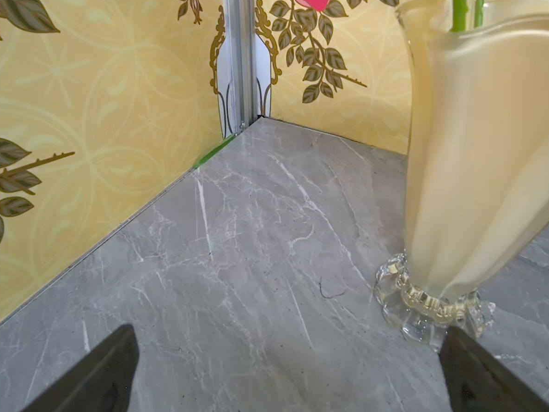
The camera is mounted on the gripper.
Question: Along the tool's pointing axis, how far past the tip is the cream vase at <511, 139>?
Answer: About 7.6 cm along the axis.

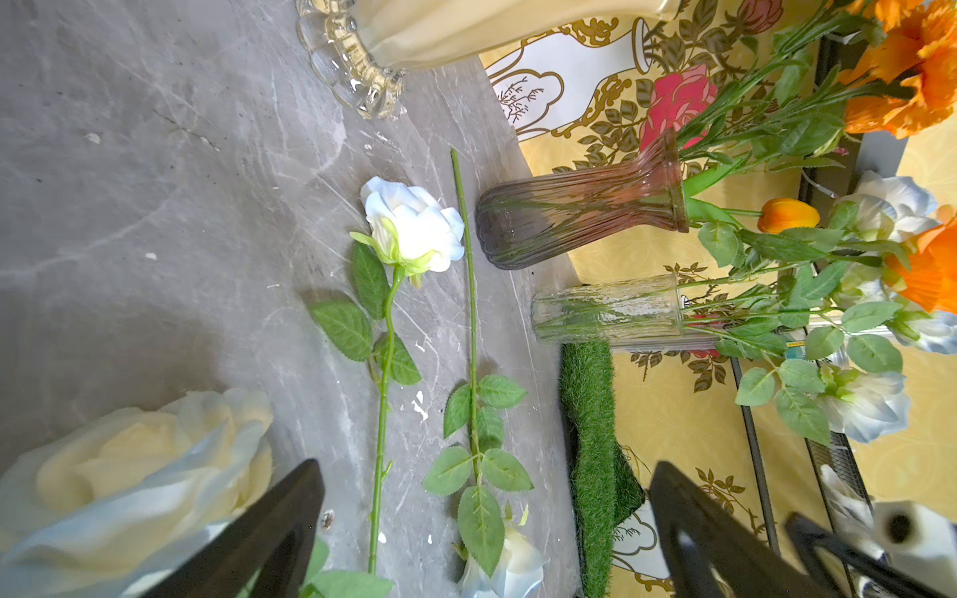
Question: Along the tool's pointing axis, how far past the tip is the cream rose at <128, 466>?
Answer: About 1.1 cm along the axis.

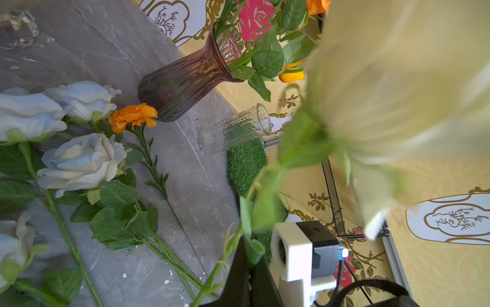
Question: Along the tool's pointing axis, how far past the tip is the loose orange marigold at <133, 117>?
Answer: About 21.9 cm along the axis.

